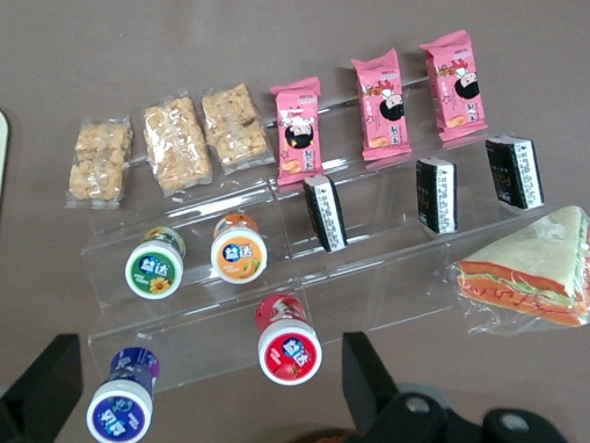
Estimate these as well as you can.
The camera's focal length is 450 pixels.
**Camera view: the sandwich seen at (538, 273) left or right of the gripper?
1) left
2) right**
2

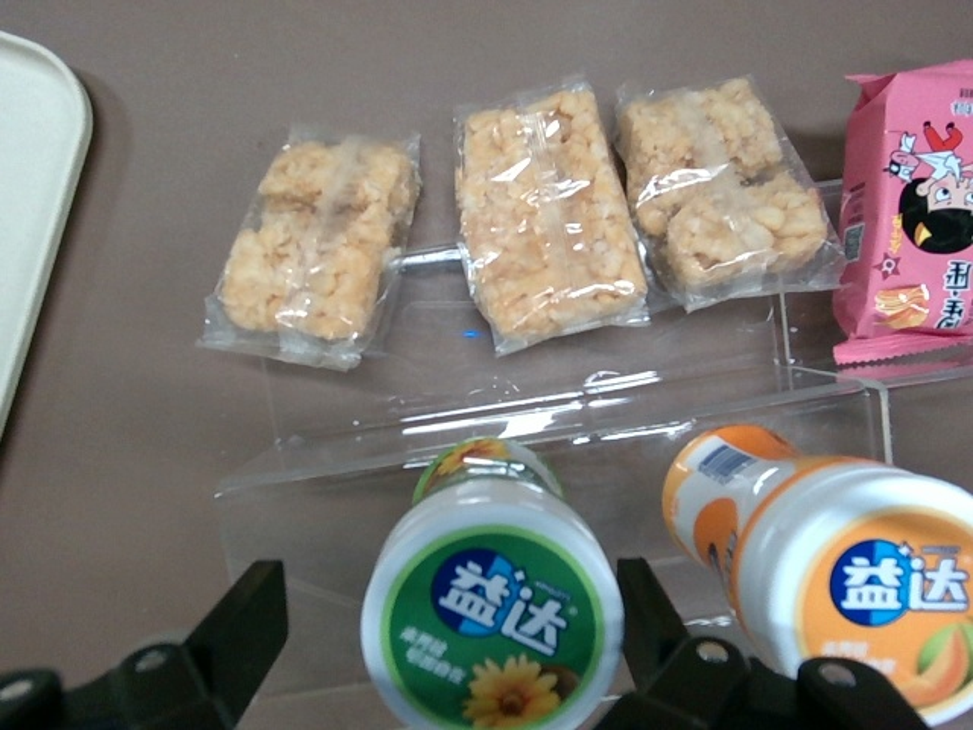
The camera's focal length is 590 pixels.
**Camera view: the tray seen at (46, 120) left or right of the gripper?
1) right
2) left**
2

